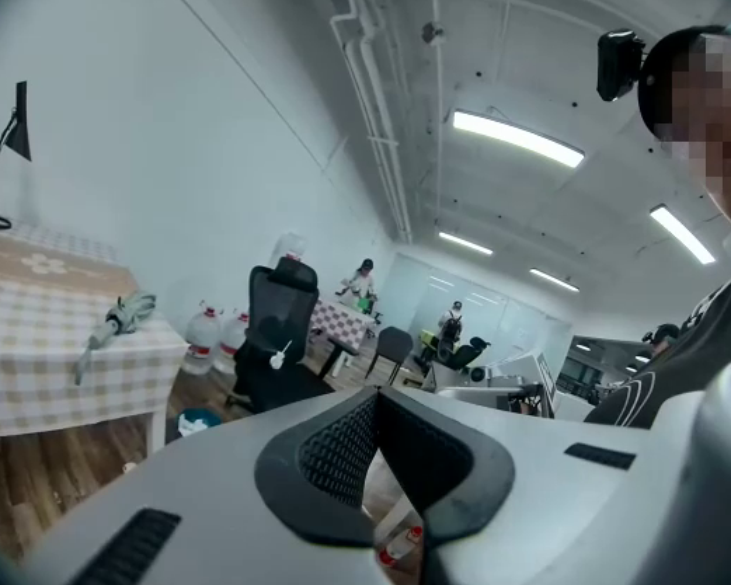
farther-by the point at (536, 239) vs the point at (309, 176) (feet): 5.9
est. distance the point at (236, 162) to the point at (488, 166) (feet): 11.7
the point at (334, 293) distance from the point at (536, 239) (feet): 14.9
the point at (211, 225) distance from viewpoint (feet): 4.4
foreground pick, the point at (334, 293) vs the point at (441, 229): point at (334, 293)
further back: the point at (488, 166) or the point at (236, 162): point at (488, 166)
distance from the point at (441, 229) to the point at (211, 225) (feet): 13.7
